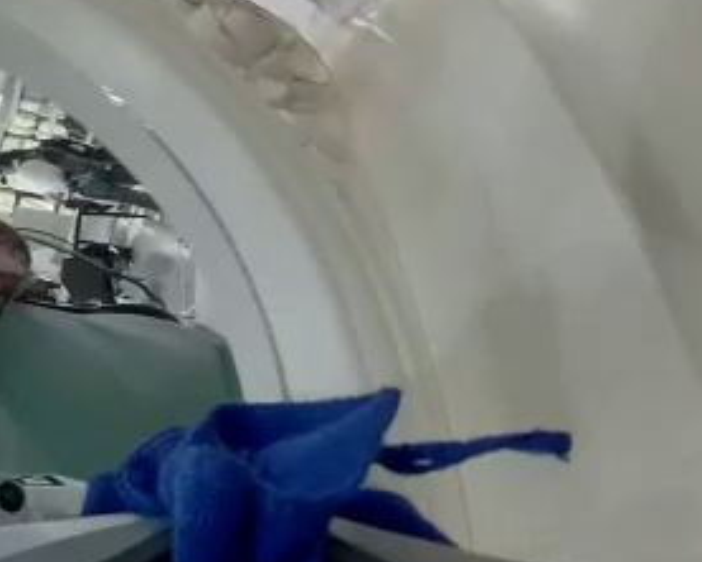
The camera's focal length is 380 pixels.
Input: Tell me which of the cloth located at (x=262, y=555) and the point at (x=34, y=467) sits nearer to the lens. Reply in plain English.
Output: the cloth located at (x=262, y=555)
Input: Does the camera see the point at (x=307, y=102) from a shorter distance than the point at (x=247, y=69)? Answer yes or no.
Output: no
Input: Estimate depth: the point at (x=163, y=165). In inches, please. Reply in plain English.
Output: Roughly 6.8 inches.
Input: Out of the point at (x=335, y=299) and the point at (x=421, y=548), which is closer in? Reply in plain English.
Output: The point at (x=421, y=548) is the nearer one.
